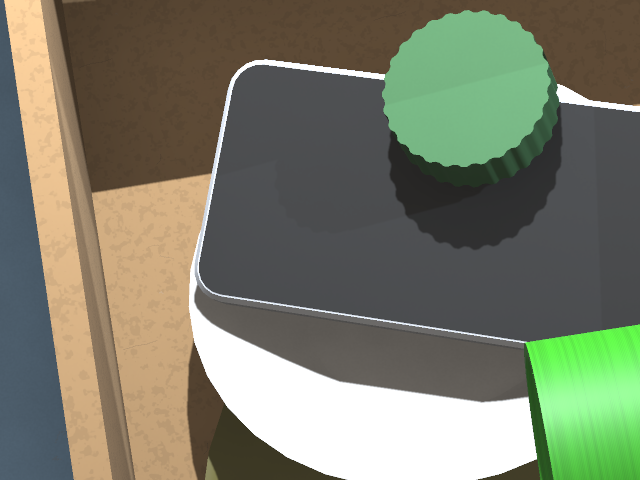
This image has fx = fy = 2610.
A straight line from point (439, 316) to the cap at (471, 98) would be 0.07 meters long.
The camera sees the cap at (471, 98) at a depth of 0.76 meters.
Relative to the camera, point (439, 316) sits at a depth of 0.77 meters.
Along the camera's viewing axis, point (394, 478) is 0.76 meters out.
